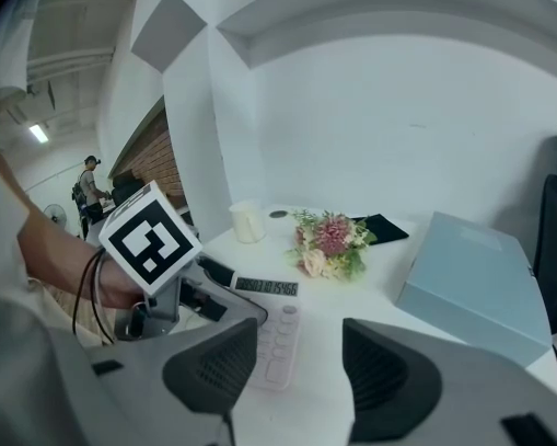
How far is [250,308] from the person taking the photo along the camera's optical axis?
0.18m

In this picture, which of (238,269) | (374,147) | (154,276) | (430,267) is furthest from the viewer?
(374,147)

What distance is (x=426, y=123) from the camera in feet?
1.11

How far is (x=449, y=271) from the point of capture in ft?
0.56

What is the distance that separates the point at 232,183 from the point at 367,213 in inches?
20.70

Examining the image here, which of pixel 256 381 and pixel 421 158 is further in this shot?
pixel 421 158

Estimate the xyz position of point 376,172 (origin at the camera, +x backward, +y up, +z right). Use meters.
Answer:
(-0.486, 0.175, 0.326)

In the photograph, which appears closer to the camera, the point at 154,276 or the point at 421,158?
the point at 154,276

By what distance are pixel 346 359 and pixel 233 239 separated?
0.43 metres

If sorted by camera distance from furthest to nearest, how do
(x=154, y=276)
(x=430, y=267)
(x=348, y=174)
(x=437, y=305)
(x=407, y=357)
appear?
1. (x=348, y=174)
2. (x=430, y=267)
3. (x=437, y=305)
4. (x=154, y=276)
5. (x=407, y=357)

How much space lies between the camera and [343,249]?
0.26 m

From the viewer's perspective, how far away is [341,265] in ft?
0.88

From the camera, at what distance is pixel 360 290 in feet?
0.81

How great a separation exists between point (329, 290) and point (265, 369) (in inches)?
6.38

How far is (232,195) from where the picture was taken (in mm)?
648

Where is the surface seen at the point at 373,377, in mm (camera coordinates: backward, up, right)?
(-57, -81, 48)

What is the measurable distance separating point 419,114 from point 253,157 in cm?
62.8

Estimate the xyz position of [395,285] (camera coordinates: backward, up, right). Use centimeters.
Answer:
(-23.9, -11.1, 20.9)

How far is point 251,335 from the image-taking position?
0.10 metres

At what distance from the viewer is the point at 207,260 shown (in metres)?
0.24

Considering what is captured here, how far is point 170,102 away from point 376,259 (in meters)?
1.04

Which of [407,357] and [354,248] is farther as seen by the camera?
[354,248]

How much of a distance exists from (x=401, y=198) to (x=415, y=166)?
0.12m
